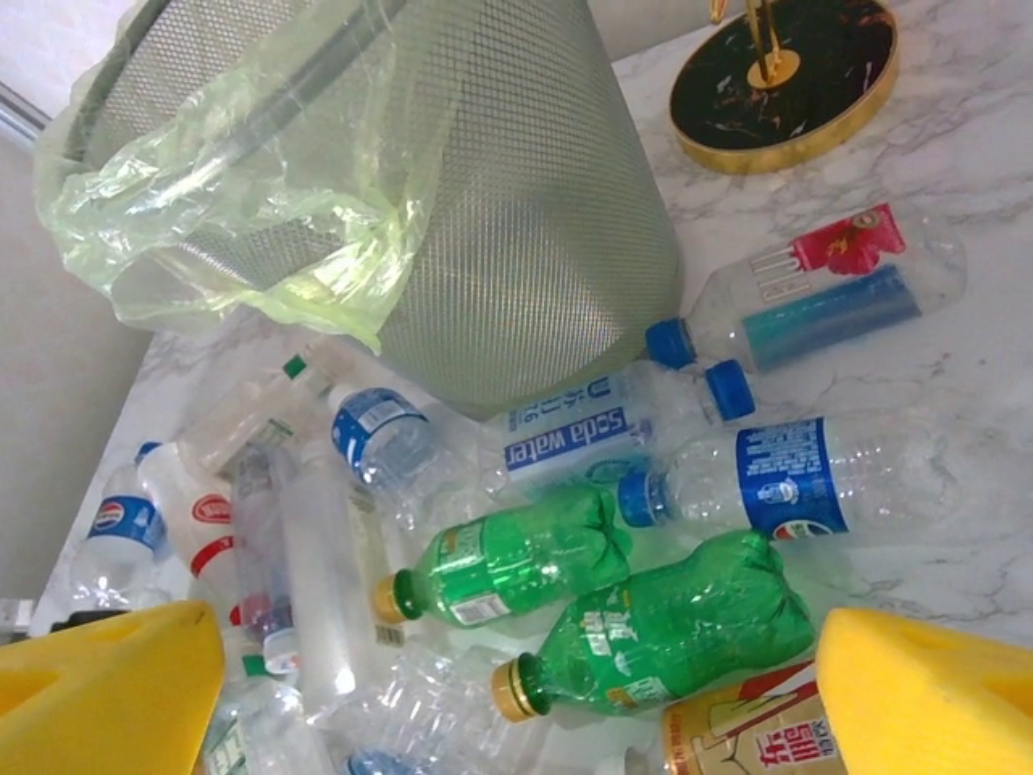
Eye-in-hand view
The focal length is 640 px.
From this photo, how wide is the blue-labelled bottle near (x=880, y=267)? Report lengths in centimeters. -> Close to 5.9 centimeters.
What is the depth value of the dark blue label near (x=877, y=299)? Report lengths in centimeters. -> It's roughly 32.9 centimeters from the lens.
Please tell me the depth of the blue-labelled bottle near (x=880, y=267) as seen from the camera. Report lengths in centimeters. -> Close to 31.8 centimeters.
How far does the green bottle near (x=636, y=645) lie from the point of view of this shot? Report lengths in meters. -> It's roughly 0.291 meters from the lens.
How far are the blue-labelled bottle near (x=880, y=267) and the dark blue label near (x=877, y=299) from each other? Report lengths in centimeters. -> Roughly 1.9 centimeters.
